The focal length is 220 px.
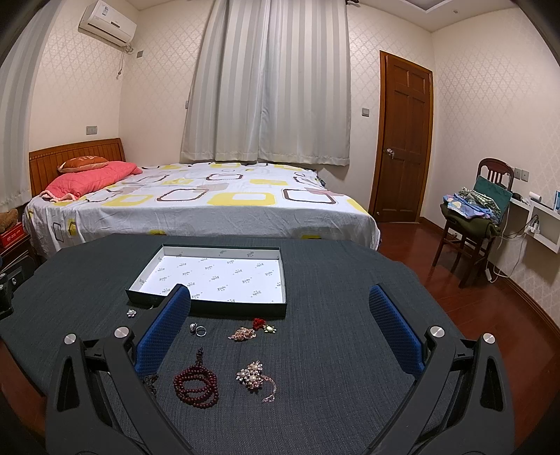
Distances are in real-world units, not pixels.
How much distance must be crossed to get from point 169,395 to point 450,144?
2841 mm

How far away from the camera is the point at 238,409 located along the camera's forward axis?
0.198 metres

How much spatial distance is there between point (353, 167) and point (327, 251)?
1.757m

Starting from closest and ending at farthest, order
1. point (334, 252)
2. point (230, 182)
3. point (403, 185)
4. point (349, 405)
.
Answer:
point (349, 405)
point (334, 252)
point (230, 182)
point (403, 185)

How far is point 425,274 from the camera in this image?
1.358m

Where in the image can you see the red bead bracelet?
[196,385]

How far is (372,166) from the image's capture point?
83.95 inches

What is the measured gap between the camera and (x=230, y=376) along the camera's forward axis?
0.810 feet

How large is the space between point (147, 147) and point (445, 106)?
3.426 m

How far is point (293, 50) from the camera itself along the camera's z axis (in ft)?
5.176

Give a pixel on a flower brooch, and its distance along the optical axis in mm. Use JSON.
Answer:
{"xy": [253, 376], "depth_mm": 249}

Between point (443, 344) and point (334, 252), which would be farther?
point (334, 252)

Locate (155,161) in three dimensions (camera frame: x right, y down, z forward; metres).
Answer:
(-1.338, -0.687, 1.973)

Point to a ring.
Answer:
[200, 330]

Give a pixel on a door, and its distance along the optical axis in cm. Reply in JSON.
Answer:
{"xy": [403, 140], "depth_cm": 200.1}

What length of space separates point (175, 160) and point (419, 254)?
256.3cm

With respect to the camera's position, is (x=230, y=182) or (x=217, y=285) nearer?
(x=217, y=285)

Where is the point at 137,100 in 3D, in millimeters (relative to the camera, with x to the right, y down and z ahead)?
(-1574, -1374, 1688)

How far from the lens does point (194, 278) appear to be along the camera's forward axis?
0.459 metres

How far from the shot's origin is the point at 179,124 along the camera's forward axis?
1.865m

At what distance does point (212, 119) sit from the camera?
183.1 centimetres
